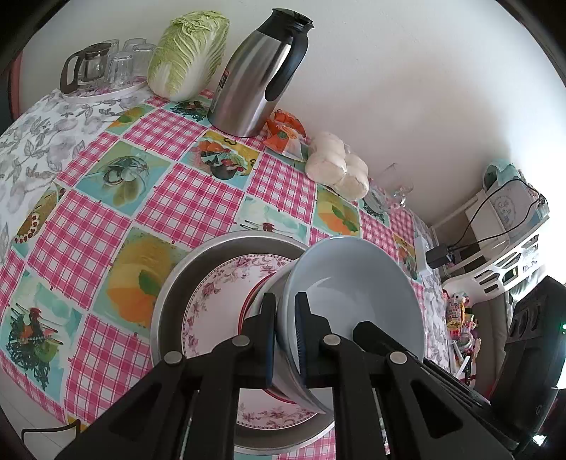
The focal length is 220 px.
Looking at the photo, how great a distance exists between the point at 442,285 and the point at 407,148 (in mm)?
449

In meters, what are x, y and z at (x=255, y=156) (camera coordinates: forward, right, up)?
(0.388, -0.050, 0.165)

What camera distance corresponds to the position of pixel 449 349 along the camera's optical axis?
1.458 ft

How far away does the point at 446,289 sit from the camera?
1.831 feet

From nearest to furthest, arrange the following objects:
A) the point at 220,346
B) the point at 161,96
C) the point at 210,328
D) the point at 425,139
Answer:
the point at 220,346, the point at 210,328, the point at 161,96, the point at 425,139

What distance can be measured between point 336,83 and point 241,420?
25.35 inches

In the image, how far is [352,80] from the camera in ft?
1.335

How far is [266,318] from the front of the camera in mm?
91

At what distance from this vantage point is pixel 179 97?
34.3 cm

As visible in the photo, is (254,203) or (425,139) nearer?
(254,203)

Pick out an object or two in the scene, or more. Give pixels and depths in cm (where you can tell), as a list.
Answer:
- floral plate (219, 297): 20.4 cm
- round metal pan (177, 280): 17.0 cm
- pale blue bowl (354, 290): 15.2 cm
- cabbage (188, 53)
- steel thermos (258, 74): 29.0 cm

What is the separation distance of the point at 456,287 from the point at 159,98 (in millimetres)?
1002

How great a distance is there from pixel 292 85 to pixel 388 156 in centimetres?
35.0

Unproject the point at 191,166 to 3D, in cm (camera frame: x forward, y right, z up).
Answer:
(30.6, -14.2, 12.2)

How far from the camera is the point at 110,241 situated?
20.0 cm

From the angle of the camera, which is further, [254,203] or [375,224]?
[375,224]

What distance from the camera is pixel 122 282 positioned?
0.191m

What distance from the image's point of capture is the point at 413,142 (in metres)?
0.504
